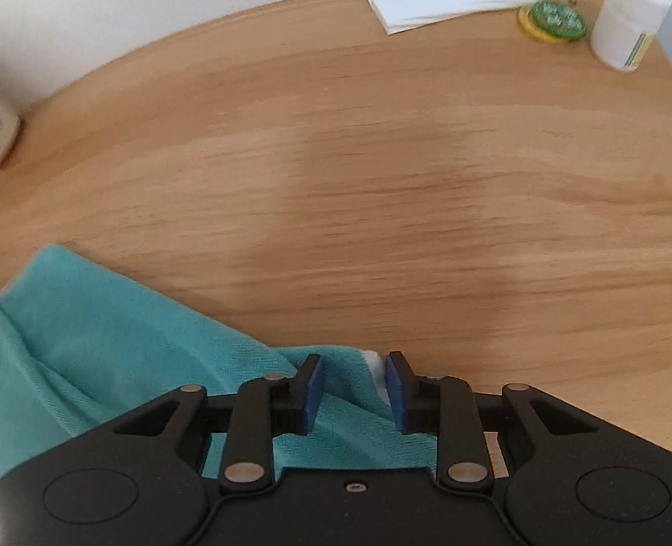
Distance of point (365, 243) from the lens?
[A] 17.1 cm
[B] 5.4 cm
[C] 9.6 cm
[D] 3.1 cm
Answer: [A] 17.1 cm
How far is point (410, 531) from me, looking through this camera?
[A] 6.6 cm
[B] 4.3 cm
Answer: [B] 4.3 cm
Check: point (555, 343) nearer than 6 cm to camera?
[A] Yes
[B] No
Answer: [B] No
How far is point (570, 36) from where the picture was taken?
[A] 15.6 cm
[B] 53.6 cm
[C] 28.9 cm
[D] 8.4 cm
Answer: [A] 15.6 cm
Tell me how far it is between point (328, 327) and point (555, 343).
[A] 10.0 cm
[B] 4.6 cm
[C] 2.1 cm
Answer: [A] 10.0 cm
Quick one: depth of point (328, 327)?
[A] 32.2 cm
[B] 16.7 cm
Answer: [B] 16.7 cm
Need the farther of point (570, 232) and point (196, 297) from the camera.
[A] point (196, 297)
[B] point (570, 232)
Answer: [A] point (196, 297)
Taking depth into account, what's the distance between point (570, 36) and point (410, 531)?
[A] 13.8 cm
[B] 7.8 cm
[C] 4.4 cm
[D] 24.5 cm
Answer: [D] 24.5 cm
